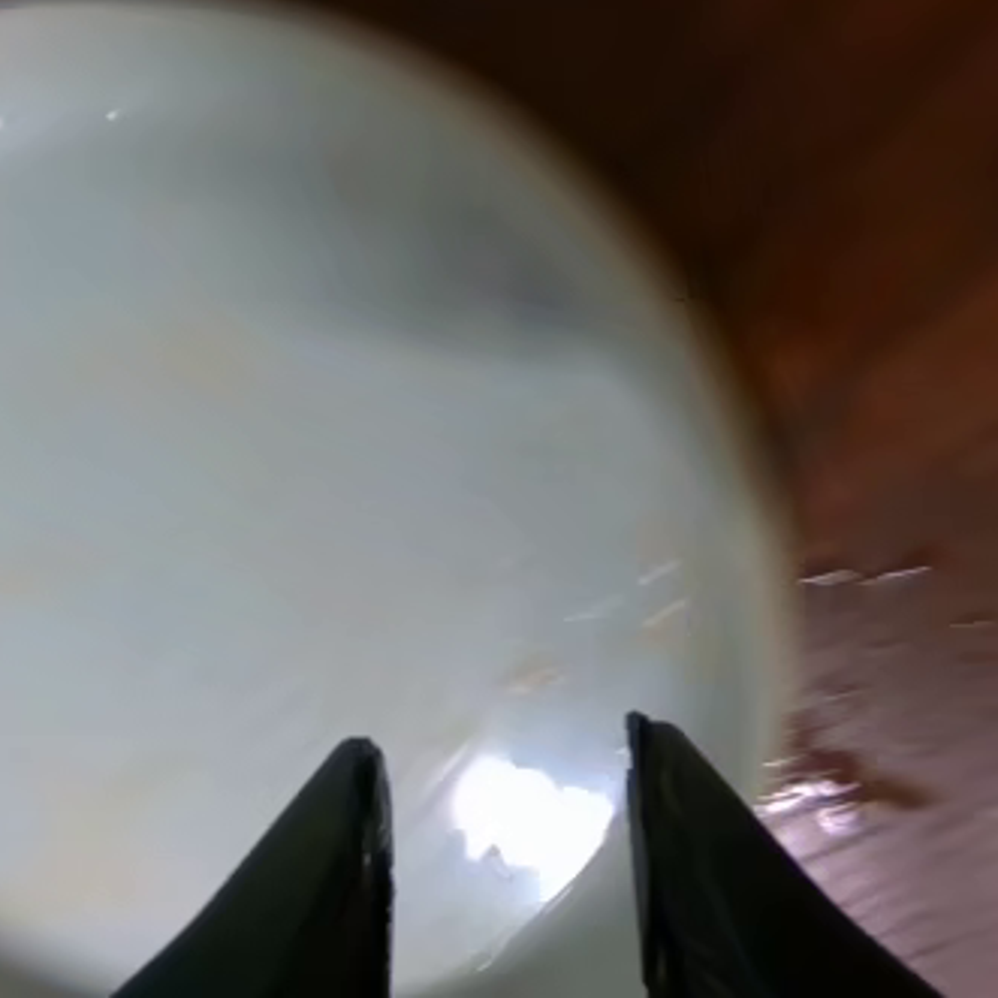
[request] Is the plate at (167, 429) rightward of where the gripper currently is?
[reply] No.
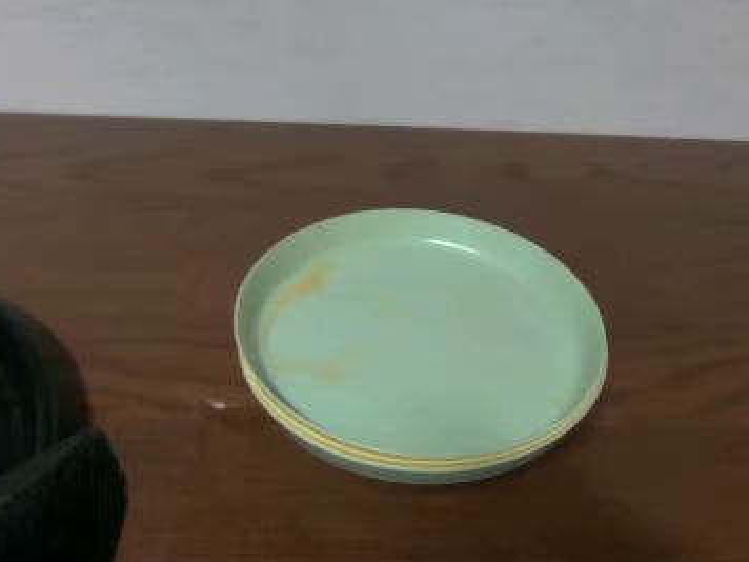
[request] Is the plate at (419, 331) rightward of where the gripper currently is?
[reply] No.
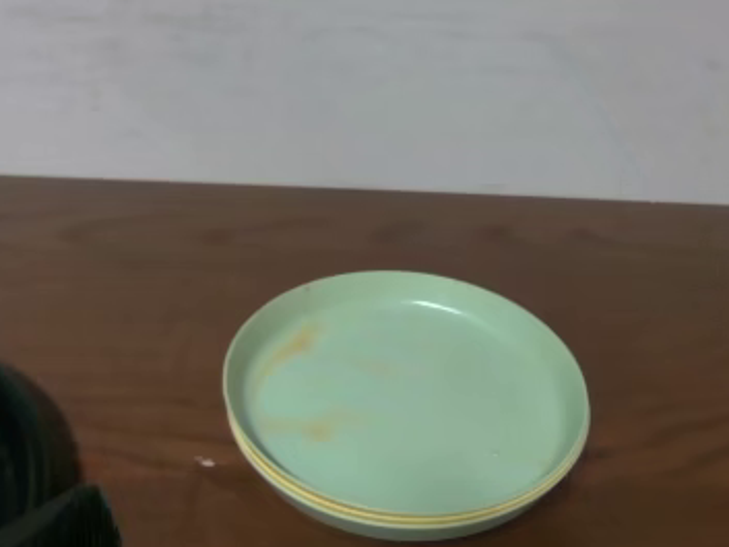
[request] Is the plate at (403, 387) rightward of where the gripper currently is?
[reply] No.
